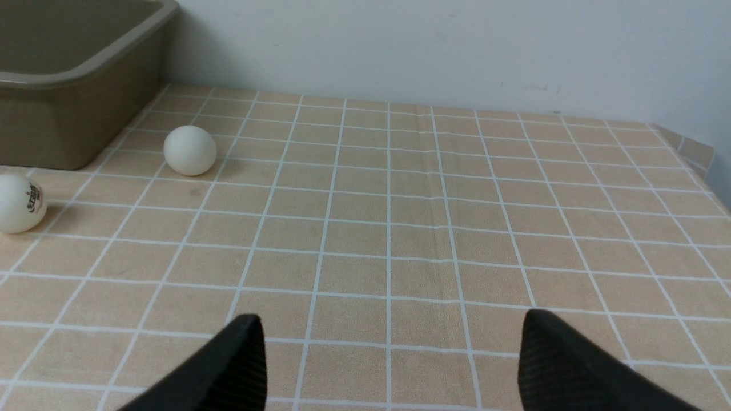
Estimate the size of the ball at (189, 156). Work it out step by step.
Actual size ≈ 4.0 cm
Endpoints: (189, 125), (189, 175)
Size in the image = 175 - 125 = 50 px
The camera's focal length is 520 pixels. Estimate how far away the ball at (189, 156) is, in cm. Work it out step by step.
Depth = focal length × actual size / size in the image = 520 × 4.0 / 50 = 41.6 cm
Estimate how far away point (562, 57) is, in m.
0.54
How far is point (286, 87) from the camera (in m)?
0.57
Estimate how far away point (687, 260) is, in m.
0.39
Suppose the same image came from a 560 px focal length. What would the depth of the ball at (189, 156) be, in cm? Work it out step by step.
Depth = focal length × actual size / size in the image = 560 × 4.0 / 50 = 44.8 cm
